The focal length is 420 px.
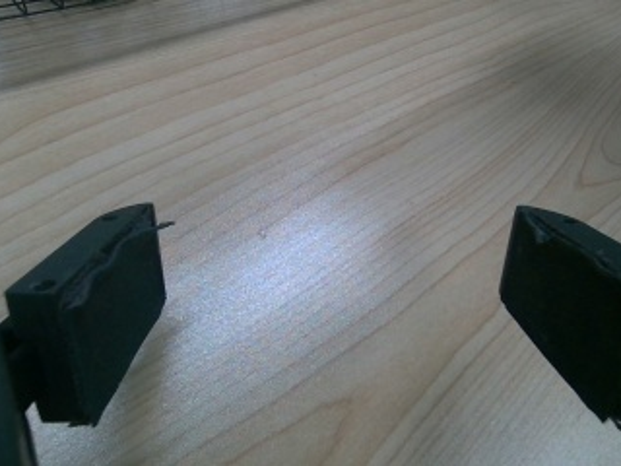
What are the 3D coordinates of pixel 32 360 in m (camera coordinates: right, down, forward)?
(-0.043, 0.020, 0.065)

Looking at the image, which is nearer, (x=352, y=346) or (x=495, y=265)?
(x=352, y=346)

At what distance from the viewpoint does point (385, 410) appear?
11.1 centimetres

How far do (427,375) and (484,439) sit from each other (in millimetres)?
21

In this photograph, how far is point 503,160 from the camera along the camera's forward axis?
0.176 metres

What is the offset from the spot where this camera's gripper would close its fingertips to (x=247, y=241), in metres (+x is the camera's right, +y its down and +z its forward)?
(-0.023, 0.007, 0.022)

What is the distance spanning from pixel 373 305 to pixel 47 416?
0.283 feet

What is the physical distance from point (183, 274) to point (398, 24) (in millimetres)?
174

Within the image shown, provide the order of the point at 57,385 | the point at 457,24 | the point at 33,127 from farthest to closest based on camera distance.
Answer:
the point at 457,24, the point at 33,127, the point at 57,385

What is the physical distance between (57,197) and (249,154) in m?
0.062

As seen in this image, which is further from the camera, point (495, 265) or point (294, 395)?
point (495, 265)

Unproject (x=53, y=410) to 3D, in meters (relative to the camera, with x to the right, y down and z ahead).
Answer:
(-0.042, 0.029, 0.068)

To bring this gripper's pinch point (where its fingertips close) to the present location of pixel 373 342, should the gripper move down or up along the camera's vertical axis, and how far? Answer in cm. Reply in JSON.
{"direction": "down", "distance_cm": 3.6}

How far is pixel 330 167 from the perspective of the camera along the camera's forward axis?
0.153 m

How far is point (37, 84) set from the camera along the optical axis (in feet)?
0.475

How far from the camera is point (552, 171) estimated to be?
17.9 centimetres

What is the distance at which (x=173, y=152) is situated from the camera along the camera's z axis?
14.2 centimetres

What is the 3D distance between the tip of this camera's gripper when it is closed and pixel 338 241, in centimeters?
3.1

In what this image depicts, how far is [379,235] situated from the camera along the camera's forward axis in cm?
14.2

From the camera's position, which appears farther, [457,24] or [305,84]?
[457,24]

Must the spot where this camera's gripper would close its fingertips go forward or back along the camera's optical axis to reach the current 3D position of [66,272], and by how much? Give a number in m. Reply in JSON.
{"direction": "back", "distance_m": 0.040}

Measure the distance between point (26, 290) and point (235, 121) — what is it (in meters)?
0.106

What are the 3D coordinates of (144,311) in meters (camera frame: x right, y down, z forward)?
(-0.035, 0.017, 0.089)

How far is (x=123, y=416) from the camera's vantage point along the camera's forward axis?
0.098m

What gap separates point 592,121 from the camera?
0.677ft

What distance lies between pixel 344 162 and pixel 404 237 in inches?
1.42

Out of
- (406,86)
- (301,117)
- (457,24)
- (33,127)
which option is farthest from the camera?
(457,24)
